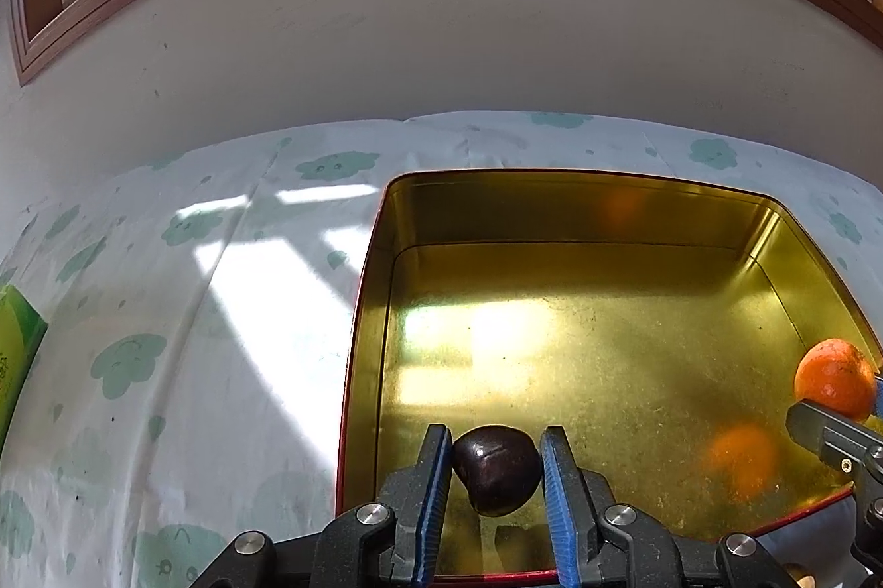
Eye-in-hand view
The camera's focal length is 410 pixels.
Question: For someone standing across from the camera and looking straight back at it, is the orange near 835,374 to the left or right of the small dark round fruit near 496,461? Return JSON.
Answer: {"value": "left"}

Question: Should the camera pan left to bring the gold tin tray near 643,314 to the centre of the shot? Return JSON.
Answer: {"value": "no"}

Question: Which way, right or left, is the correct direction to pan the camera to centre the gold tin tray near 643,314? Return JSON.
Answer: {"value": "right"}

Question: Nudging the orange near 835,374 so it sits nearer the image's vertical centre line means moving it which way, right or left? Return JSON.
Answer: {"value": "left"}

